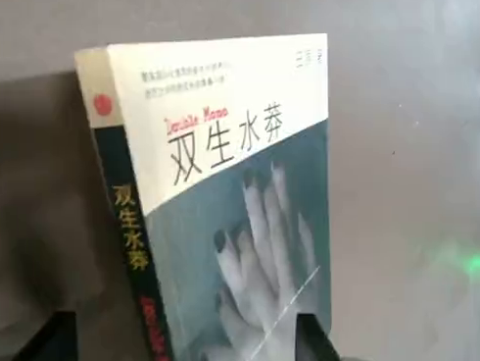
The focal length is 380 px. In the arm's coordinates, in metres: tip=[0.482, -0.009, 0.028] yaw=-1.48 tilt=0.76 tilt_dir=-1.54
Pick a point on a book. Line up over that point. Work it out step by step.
Book: pixel (227, 210)
Where the gripper would land: (188, 319)
Error right in the image ≈ 0.018 m
Error up in the image ≈ 0.044 m
Image right, in the arm's axes = (cos(yaw), sin(yaw)) = (cos(-1.48), sin(-1.48)) = (0.091, -0.996)
Image up, in the arm's axes = (-sin(yaw), cos(yaw)) = (0.996, 0.091)
Move = error right * image right + error up * image up = 0.018 * (0.091, -0.996) + 0.044 * (0.996, 0.091) = (0.045, -0.014) m
New position = tip + move = (0.482, -0.009) + (0.045, -0.014) = (0.527, -0.023) m
Length of the move = sqrt(0.045^2 + (-0.014)^2) = 0.047 m
Already lined up (within 0.02 m)? 0.047 >= 0.02, so no
